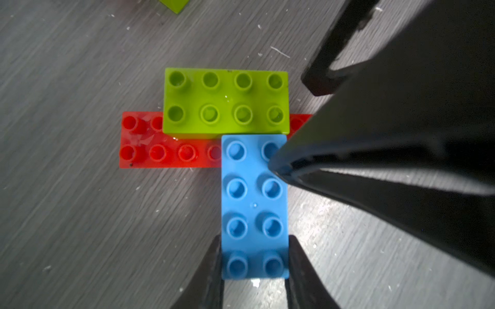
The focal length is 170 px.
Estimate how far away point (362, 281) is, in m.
0.12
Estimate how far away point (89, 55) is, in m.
0.12
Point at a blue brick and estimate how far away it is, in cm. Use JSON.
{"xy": [254, 203], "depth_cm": 8.1}
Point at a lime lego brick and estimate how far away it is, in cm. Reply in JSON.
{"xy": [226, 100], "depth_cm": 8.4}
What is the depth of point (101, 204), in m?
0.11
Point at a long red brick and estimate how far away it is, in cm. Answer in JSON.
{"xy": [165, 152], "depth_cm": 9.4}
